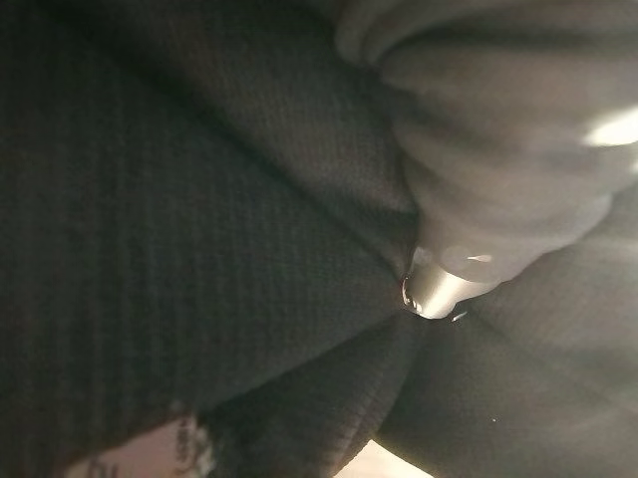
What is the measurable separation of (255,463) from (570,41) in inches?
5.06

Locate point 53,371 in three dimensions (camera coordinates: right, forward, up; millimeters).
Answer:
(-49, 56, -21)

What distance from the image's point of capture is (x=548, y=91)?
0.069 metres

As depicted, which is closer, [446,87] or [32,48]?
[32,48]

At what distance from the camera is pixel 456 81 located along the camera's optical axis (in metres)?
0.081

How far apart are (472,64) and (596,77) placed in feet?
0.087

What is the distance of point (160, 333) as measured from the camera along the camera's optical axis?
3.18 inches

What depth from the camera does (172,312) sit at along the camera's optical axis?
81mm

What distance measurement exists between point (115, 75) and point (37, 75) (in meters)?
0.015

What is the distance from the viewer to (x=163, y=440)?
0.077 m

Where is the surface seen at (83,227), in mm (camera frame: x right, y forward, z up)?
(-51, 66, 6)

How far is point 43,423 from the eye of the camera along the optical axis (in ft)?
0.173

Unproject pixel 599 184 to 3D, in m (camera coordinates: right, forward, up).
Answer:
(0.071, 0.081, 0.019)

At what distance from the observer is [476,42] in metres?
0.073

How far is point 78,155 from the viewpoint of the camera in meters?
0.070

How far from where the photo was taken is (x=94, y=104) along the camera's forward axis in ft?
0.235

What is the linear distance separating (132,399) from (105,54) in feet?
0.261
